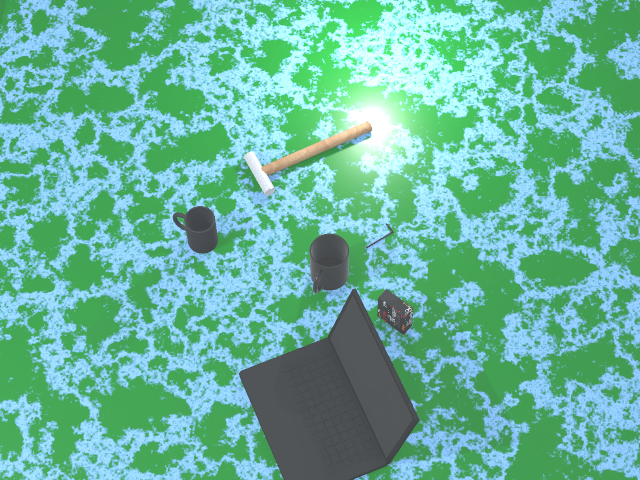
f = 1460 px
Could you estimate how far the hammer @ (300,155) is from the camera, in metres? A rough figure will do. Just the number.

3.3

Distance of the spot at pixel (135,197) from the lens, in metres? A rough figure will do. Just the number.

3.3

What's the camera's distance to the spot at pixel (446,129), in metres? A rough figure will do. Just the number.

3.4

camera to the box @ (395,311) distance pls
Give it in metres. A rough figure will do. Just the number.

3.1

